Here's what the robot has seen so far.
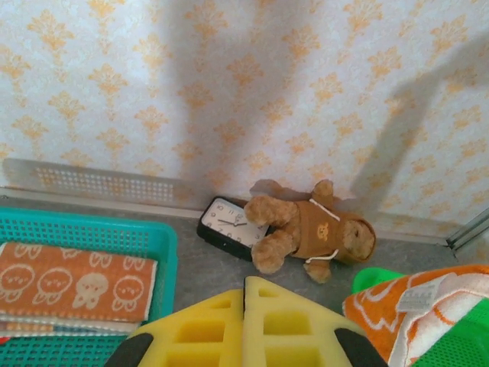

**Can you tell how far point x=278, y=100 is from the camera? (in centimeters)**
52.1

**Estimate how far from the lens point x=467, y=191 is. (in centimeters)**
71.1

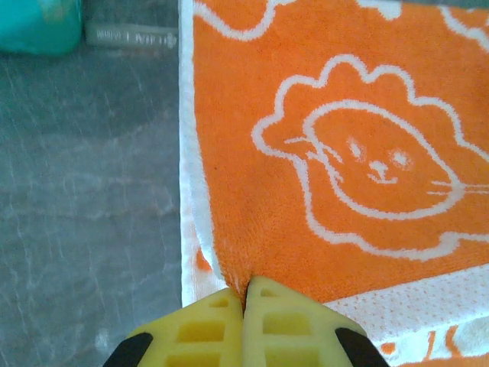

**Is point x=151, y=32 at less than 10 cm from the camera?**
no

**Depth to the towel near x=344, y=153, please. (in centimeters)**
18.5

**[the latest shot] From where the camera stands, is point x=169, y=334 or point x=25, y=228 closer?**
point x=169, y=334

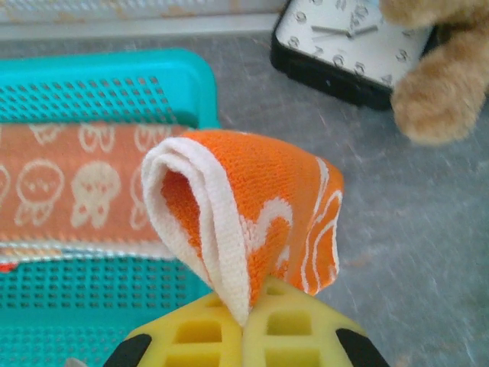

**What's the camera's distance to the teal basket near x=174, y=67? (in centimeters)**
22.9

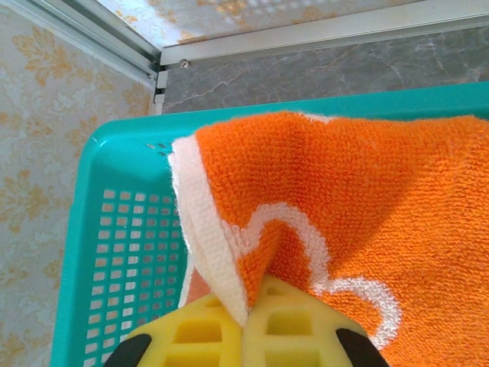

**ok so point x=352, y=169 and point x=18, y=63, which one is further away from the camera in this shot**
point x=18, y=63

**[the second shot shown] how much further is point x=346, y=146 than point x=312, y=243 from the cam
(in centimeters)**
3.3

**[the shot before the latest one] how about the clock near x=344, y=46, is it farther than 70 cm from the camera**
no

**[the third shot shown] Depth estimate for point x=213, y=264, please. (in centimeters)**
7.0

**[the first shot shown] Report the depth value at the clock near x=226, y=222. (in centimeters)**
65.8

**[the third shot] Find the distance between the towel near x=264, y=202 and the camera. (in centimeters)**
8.0

